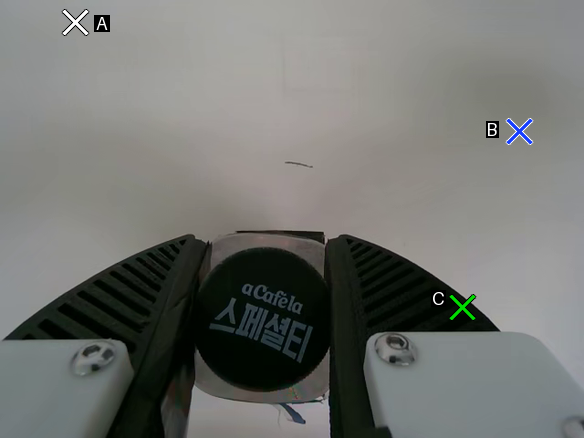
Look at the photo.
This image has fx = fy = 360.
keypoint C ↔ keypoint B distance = 31.9 centimeters
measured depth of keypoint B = 33.3 centimeters
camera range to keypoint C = 8.5 centimeters
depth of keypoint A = 29.2 centimeters
